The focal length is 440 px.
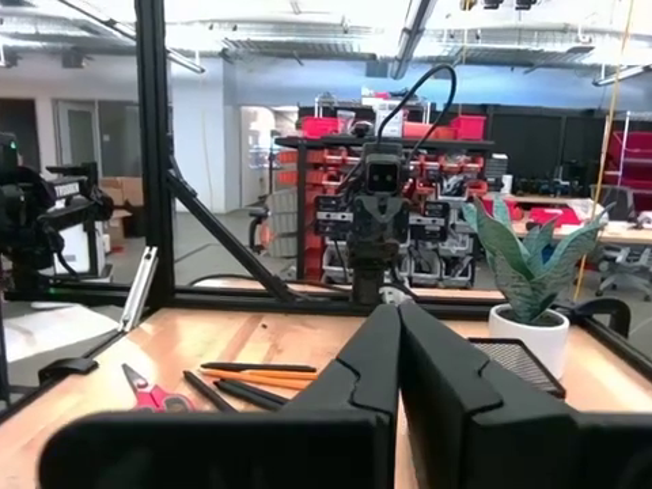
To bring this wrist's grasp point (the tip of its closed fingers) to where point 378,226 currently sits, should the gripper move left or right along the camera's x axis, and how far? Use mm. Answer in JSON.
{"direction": "right", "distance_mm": 50}

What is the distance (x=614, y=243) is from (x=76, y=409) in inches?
91.43

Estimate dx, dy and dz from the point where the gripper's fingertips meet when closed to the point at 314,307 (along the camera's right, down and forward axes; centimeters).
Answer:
(-3.6, 9.0, 65.2)

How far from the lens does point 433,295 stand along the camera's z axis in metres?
0.834

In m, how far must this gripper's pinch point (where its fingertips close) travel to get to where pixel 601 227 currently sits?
0.460

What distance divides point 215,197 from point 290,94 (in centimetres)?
135.1

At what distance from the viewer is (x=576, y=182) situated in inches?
144.36

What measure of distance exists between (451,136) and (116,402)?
79.62 inches

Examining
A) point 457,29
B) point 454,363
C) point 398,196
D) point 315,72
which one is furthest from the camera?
point 315,72

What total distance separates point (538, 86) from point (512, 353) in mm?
4659

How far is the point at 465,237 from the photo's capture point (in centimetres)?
223.1

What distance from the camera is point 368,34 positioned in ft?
14.410

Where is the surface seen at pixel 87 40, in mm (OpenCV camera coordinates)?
(-2310, -1990, 4408)

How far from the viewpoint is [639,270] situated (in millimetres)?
3487

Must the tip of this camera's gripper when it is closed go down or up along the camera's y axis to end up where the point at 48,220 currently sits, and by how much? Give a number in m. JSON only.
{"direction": "up", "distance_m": 0.060}

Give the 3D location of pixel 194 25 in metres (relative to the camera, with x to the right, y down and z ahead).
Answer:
(-1.277, -2.155, 4.390)

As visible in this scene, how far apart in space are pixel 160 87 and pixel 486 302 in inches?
25.84

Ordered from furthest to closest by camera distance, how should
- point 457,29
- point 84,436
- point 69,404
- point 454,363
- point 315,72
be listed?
point 315,72, point 457,29, point 69,404, point 454,363, point 84,436

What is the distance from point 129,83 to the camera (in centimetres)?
439.3

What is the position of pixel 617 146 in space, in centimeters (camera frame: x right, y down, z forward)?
(253.3, -85.6, 363.9)

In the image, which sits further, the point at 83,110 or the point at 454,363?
the point at 83,110

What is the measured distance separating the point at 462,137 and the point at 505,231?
1.741 metres

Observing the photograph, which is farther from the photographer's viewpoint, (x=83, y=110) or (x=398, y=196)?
(x=83, y=110)

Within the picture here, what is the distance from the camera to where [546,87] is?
14.003 ft

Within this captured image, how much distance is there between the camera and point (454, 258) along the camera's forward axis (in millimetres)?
2352

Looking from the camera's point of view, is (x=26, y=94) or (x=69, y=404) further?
(x=26, y=94)

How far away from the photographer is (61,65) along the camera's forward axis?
4.334 meters
